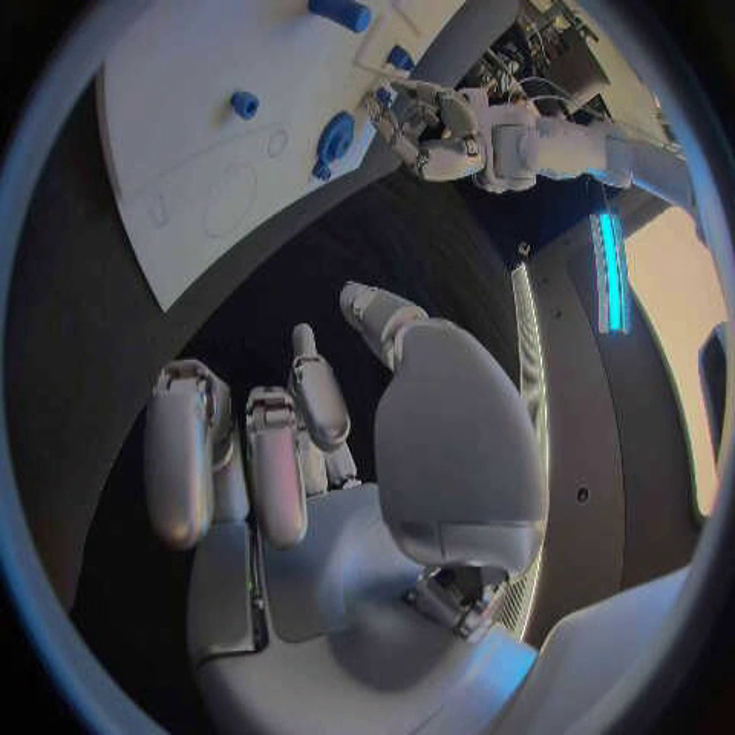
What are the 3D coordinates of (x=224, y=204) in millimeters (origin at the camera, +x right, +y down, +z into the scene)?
(-120, -114, 135)

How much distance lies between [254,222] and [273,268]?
4.53 inches

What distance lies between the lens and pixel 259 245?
0.861ft

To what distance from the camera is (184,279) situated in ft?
0.475

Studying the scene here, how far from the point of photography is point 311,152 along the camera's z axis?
0.187m

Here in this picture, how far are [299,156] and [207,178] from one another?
118mm

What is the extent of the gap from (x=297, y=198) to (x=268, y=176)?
8.9 cm

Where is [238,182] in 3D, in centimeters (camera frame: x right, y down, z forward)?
(-10.7, -12.8, 13.2)

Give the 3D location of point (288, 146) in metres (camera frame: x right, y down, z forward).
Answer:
(-0.072, -0.174, 0.150)

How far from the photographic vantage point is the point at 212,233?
0.475 ft

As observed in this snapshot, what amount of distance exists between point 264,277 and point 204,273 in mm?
128

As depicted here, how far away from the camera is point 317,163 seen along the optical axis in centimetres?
21.2

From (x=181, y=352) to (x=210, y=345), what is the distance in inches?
1.64

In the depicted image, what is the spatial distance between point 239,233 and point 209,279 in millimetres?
56

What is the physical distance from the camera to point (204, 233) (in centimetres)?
13.5

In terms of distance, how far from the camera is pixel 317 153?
19.5 cm

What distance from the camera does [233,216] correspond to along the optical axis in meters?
0.157

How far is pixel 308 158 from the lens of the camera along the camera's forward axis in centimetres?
19.2
